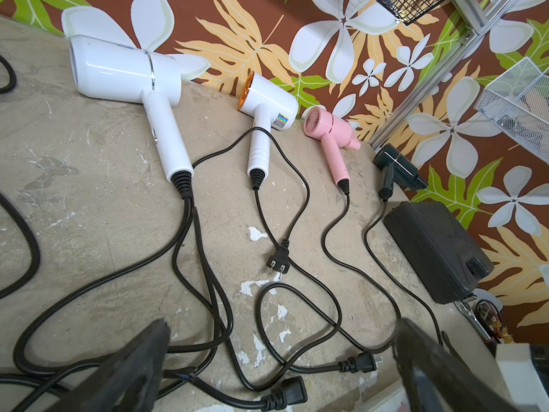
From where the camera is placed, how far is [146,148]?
31.2cm

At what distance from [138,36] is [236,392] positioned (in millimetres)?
529

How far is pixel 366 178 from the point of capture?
23.86 inches

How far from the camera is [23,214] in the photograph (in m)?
0.209

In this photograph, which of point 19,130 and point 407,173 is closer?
point 19,130

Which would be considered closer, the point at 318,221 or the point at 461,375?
the point at 461,375

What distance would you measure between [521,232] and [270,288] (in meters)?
0.634

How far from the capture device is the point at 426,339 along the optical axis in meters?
0.077

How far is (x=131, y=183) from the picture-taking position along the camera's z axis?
10.72 inches

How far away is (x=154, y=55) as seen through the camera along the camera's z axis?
32.4cm

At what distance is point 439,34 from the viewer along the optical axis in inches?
23.07

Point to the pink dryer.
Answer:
(330, 128)

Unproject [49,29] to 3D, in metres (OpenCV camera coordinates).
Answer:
(-0.358, -0.264, 0.381)

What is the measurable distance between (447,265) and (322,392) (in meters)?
0.325

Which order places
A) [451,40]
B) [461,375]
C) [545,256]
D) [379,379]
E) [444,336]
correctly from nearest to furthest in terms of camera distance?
[461,375] → [379,379] → [444,336] → [545,256] → [451,40]

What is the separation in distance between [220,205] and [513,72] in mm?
652

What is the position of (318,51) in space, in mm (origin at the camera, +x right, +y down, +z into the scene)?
(105, -339, 531)

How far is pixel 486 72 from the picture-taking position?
1.905ft
